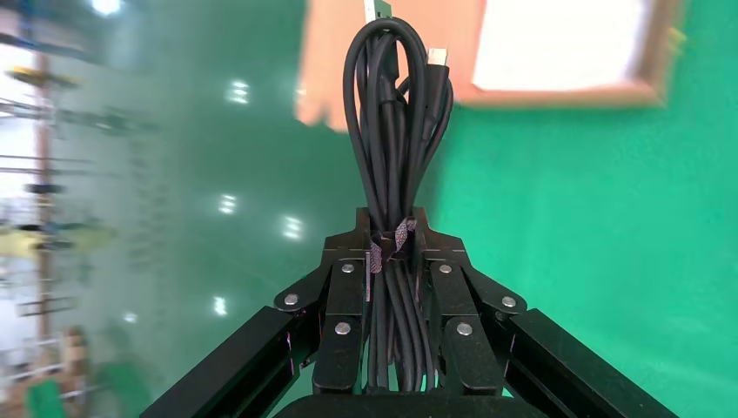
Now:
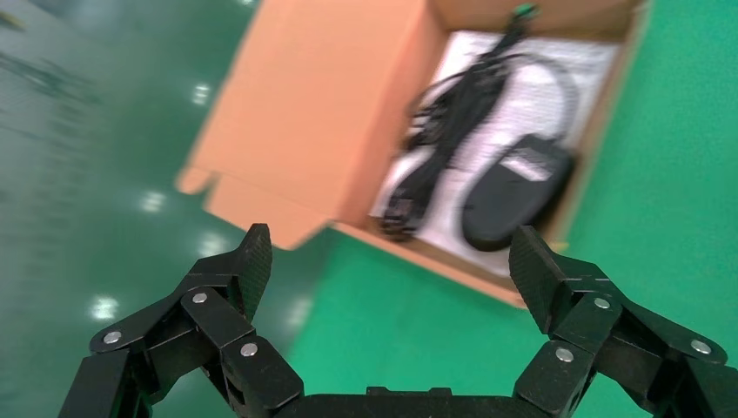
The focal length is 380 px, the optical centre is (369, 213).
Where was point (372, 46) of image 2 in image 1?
out of view
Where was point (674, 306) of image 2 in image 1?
out of view
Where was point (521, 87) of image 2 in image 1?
out of view
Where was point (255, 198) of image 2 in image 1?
hidden
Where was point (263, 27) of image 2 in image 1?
out of view
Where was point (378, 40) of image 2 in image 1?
out of view
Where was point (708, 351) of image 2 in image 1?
on the gripper
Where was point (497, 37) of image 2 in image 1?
out of view
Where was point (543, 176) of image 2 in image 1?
out of view
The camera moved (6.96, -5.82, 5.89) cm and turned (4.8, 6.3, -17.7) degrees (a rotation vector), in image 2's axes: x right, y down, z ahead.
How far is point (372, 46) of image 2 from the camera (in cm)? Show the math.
In image 1: out of view, so can't triangulate
Estimated depth ≈ 36.5 cm
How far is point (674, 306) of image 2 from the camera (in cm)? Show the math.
In image 1: out of view, so can't triangulate
Estimated depth ≈ 24.4 cm
